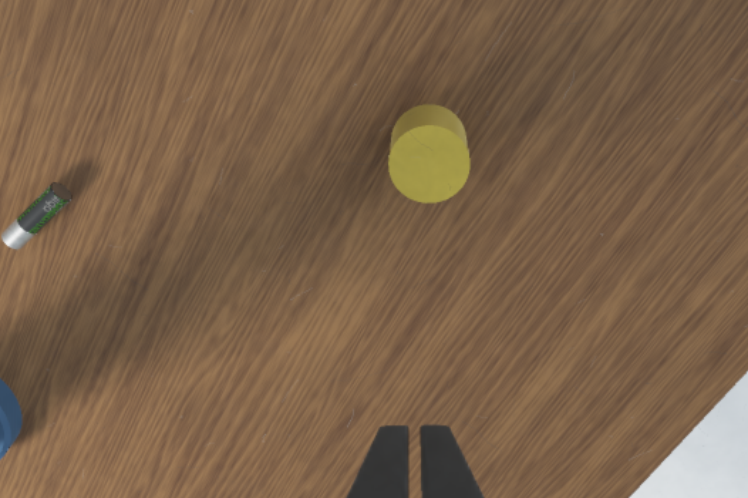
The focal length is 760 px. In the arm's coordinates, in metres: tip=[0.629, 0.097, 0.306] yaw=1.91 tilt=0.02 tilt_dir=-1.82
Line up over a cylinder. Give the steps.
Cylinder: pixel (428, 154)
Spot straight below the gripper: (419, 60)
Error right in the picture: about 0.005 m
Error up in the picture: about -0.040 m
Picture right, in the arm's axes = (cos(yaw), sin(yaw)) = (cos(1.91), sin(1.91)) = (-0.333, 0.943)
Picture up, in the arm's axes = (-sin(yaw), cos(yaw)) = (-0.943, -0.333)
Move = error right * picture right + error up * picture up = 0.005 * (-0.333, 0.943) + (-0.040) * (-0.943, -0.333) = (0.036, 0.018) m
Goal = tip + move = (0.629, 0.097) + (0.036, 0.018) = (0.665, 0.115) m
Distance to move = sqrt(0.036^2 + 0.018^2) = 0.040 m
Lined up already (within 0.02 m)? 0.040 >= 0.02, so no
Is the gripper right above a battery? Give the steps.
Battery: pixel (36, 215)
Spot straight below the gripper: (419, 60)
Error right in the picture: about -0.230 m
Error up in the picture: about -0.085 m
Picture right, in the arm's axes = (cos(yaw), sin(yaw)) = (cos(1.91), sin(1.91)) = (-0.333, 0.943)
Picture up, in the arm's axes = (-sin(yaw), cos(yaw)) = (-0.943, -0.333)
Move = error right * picture right + error up * picture up = -0.230 * (-0.333, 0.943) + (-0.085) * (-0.943, -0.333) = (0.157, -0.189) m
Goal = tip + move = (0.629, 0.097) + (0.157, -0.189) = (0.786, -0.092) m
Distance to move = sqrt(0.157^2 + (-0.189)^2) = 0.246 m
Lined up (within 0.02 m)? 0.246 >= 0.02, so no
